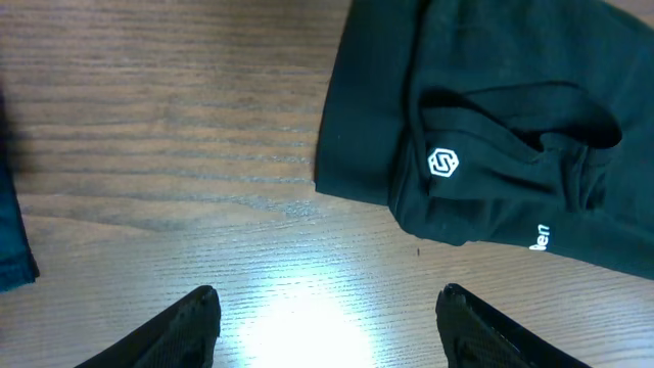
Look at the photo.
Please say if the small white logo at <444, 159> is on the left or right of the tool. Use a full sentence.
Relative to the gripper, the small white logo at <444, 159> is on the right.

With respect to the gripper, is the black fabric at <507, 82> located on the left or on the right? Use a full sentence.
The black fabric at <507, 82> is positioned to the gripper's right.

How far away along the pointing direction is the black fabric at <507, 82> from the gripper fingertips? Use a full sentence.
The along-axis distance from the fingertips to the black fabric at <507, 82> works out to 167 mm.

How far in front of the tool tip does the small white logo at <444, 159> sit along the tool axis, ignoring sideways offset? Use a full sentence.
Ignoring sideways offset, the small white logo at <444, 159> is ahead of the fingertips along the gripper's pointing direction by 117 mm.

